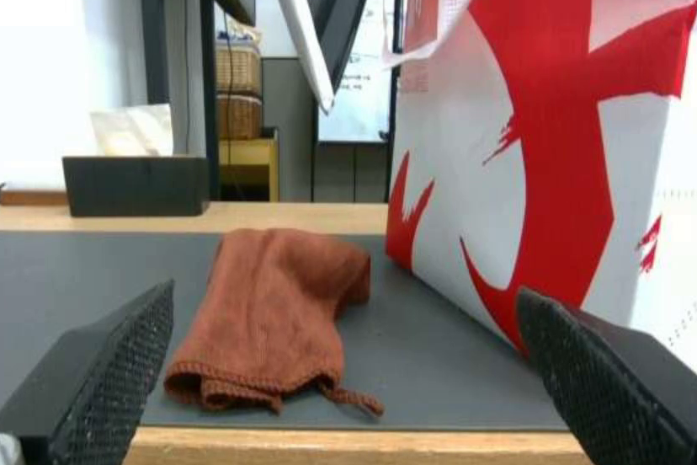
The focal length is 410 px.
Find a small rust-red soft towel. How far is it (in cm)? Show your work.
Location: (263, 339)
Opposite edges: (273, 410), (279, 229)
Size in the image = √((279 − 273)² + (410 − 229)²) = 181 px
Physical size ≈ 11.6 cm
Distance = focal length × physical size ÷ size in the image = 410 × 11.6 ÷ 181 = 26.3 cm
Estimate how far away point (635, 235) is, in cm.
22.1
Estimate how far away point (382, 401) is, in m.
0.242
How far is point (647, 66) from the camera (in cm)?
20.4
